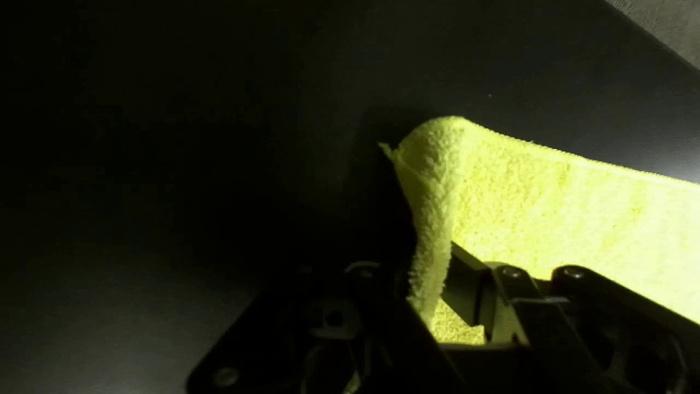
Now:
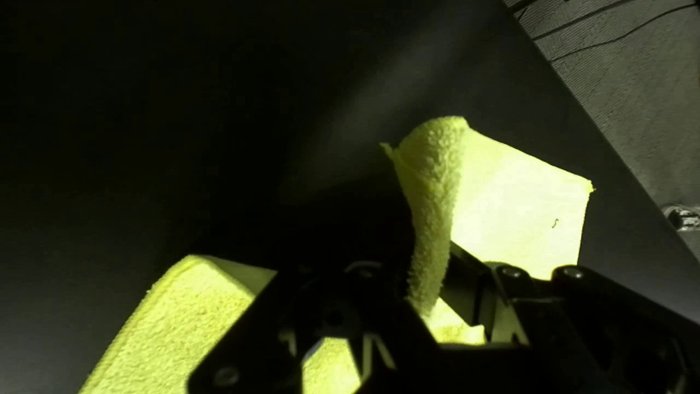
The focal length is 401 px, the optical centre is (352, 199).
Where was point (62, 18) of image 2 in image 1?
out of view
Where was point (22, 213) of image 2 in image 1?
out of view
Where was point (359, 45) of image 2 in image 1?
[346, 171]
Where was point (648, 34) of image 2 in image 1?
out of view
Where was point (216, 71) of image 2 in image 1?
[134, 335]
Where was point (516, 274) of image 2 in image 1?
on the gripper
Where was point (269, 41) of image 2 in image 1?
[199, 244]
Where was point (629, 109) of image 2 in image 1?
out of view
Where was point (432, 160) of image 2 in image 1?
moved
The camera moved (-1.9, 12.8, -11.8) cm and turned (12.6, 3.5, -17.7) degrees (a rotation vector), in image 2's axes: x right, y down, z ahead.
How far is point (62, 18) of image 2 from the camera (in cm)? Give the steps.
Same point in image 1: out of view, so can't triangulate
Estimated depth ≈ 21.5 cm
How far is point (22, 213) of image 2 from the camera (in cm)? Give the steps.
Same point in image 1: out of view, so can't triangulate
Estimated depth ≈ 20.8 cm
